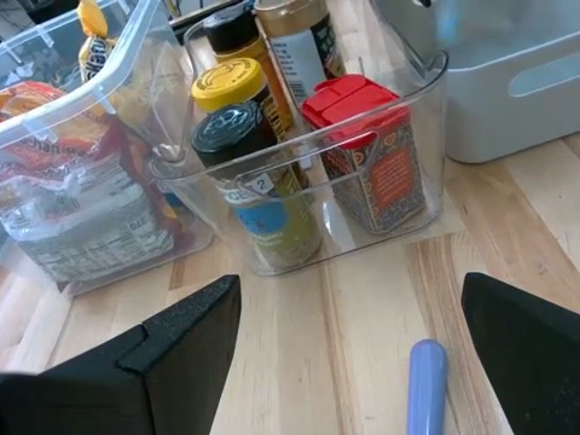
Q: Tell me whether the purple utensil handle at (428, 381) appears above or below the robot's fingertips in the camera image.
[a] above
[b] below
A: b
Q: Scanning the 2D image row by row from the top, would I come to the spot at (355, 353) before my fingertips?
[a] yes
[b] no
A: b
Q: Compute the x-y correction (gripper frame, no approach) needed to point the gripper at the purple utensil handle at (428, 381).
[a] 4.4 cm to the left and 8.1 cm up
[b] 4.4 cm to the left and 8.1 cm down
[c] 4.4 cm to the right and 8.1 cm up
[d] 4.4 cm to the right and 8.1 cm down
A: d
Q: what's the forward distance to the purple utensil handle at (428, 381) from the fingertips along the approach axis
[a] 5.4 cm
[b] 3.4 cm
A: a
